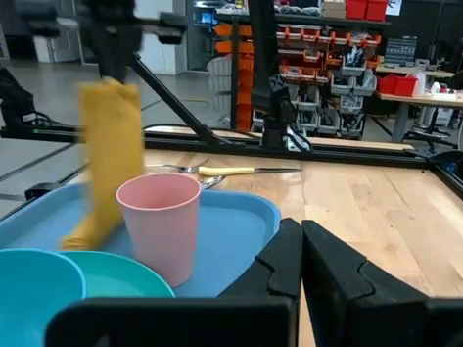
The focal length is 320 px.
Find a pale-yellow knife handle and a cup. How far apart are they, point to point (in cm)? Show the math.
Pale-yellow knife handle: pixel (210, 172), depth ≈ 63.2 cm
Cup: pixel (159, 196), depth ≈ 36.9 cm
Offset across the image ≈ 3.7 cm
Depth offset = 63.2 - 36.9 = 26.3 cm
Total distance = √(offset across the image² + depth offset²) = √(3.7² + 26.3²) = 26.6 cm
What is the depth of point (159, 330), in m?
0.035
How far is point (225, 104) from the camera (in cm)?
295.1
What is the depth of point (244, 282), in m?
0.064
